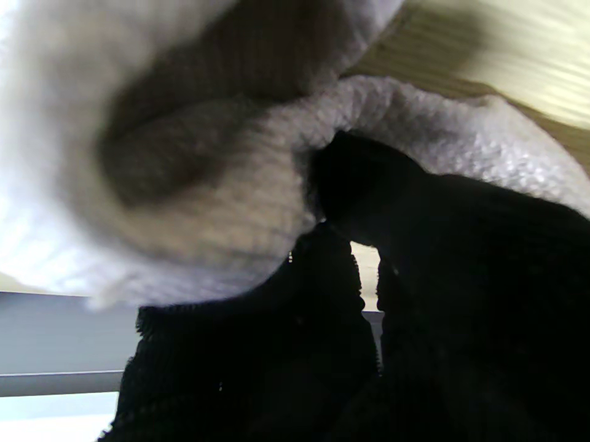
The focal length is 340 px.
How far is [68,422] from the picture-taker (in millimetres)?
448

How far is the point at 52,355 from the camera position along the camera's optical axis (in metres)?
0.488

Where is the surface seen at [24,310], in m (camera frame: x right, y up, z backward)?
(-0.388, -0.129, -0.501)

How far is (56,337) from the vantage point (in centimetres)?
49.7

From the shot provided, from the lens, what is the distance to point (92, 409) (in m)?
0.461

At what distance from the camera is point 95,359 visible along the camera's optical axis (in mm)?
497

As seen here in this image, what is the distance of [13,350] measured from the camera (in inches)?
18.98

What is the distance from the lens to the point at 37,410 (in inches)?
17.65

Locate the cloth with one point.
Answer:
[195,185]

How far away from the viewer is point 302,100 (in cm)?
8.9
